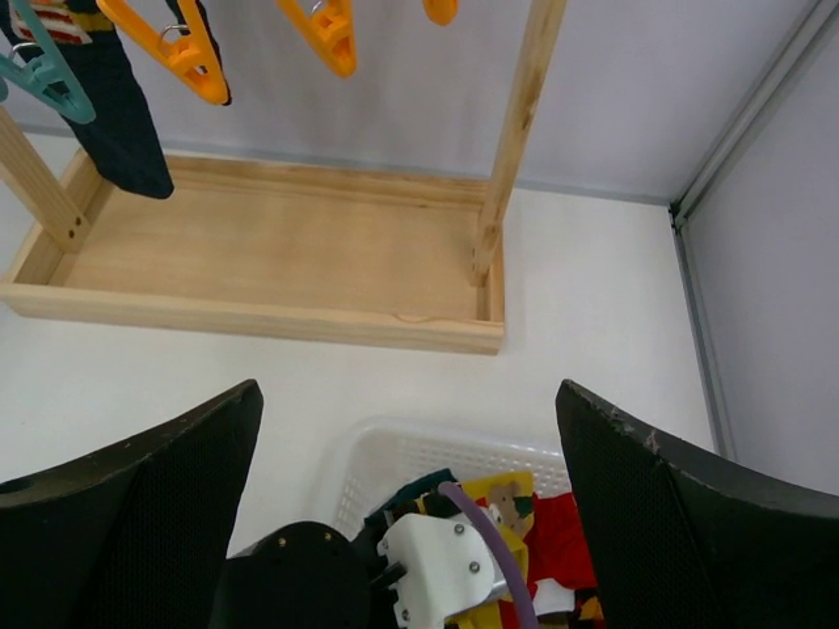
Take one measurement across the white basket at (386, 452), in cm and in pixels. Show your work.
Real size ~ 18.5 cm
Edge pixels: (318, 488), (531, 443)
Size in pixels = sqrt((531 - 318)**2 + (488 - 443)**2) = 218 px
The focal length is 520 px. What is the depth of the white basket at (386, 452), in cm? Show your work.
Depth = focal length * real size / size in pixels = 520 * 18.5 / 218 = 44.1 cm
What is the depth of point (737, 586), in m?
0.07
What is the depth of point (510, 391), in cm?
58.7
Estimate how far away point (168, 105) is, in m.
0.73
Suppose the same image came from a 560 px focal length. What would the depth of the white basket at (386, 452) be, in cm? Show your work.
Depth = focal length * real size / size in pixels = 560 * 18.5 / 218 = 47.5 cm
